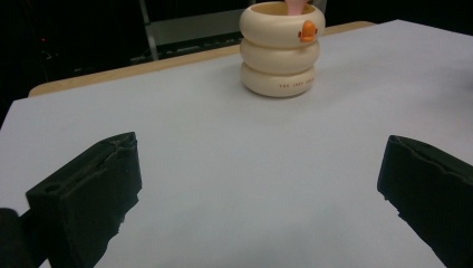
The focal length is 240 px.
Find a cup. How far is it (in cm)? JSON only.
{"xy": [280, 49], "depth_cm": 27.7}
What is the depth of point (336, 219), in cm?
17.9
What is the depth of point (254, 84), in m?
0.313
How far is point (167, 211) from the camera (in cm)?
18.8
